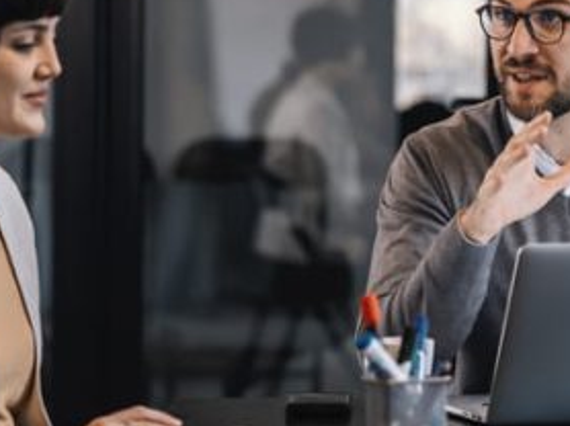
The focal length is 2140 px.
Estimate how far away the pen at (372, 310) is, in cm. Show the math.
Edge pixels: (371, 293), (371, 330)
True size parallel to the image plane ≈ 4.3 cm
Apparent size = 330 - 293 = 37 px
Distance from the camera = focal length × true size / apparent size = 2140 × 4.3 / 37 = 248.7 cm
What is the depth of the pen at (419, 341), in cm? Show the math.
Edge pixels: (421, 312), (417, 380)
True size parallel to the image plane ≈ 7.7 cm
Apparent size = √((421 - 417)² + (380 - 312)²) = 68 px
Distance from the camera = focal length × true size / apparent size = 2140 × 7.7 / 68 = 242.3 cm
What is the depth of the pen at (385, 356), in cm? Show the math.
Edge pixels: (360, 365), (406, 365)
True size parallel to the image plane ≈ 5.0 cm
Apparent size = 406 - 360 = 46 px
Distance from the camera = focal length × true size / apparent size = 2140 × 5.0 / 46 = 232.6 cm
